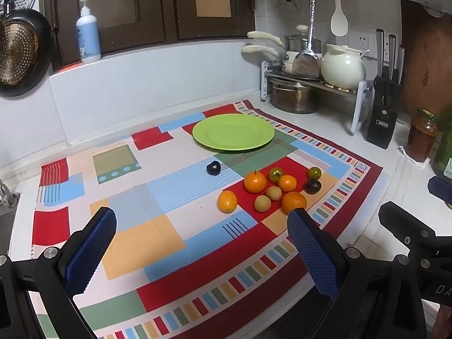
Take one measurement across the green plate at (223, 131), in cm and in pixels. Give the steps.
True size ≈ 21.9 cm
Opposite edges: (192, 132), (274, 132)
Size in the image = 274 - 192 = 82 px
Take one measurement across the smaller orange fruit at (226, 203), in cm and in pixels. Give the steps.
True size ≈ 3.5 cm
Opposite edges: (222, 211), (232, 192)
Size in the image = √((232 - 222)² + (211 - 192)²) = 21 px
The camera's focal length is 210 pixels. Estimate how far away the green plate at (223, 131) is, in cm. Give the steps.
Depth = focal length · true size / size in the image = 210 · 21.9 / 82 = 56.1 cm
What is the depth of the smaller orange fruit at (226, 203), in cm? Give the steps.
Depth = focal length · true size / size in the image = 210 · 3.5 / 21 = 35.0 cm
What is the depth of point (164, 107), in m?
0.632
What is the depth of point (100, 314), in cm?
17.9
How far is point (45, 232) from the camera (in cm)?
29.0
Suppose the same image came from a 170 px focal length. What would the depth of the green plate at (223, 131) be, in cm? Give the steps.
Depth = focal length · true size / size in the image = 170 · 21.9 / 82 = 45.4 cm
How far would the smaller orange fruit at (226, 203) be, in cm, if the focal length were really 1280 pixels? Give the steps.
Depth = focal length · true size / size in the image = 1280 · 3.5 / 21 = 213.3 cm
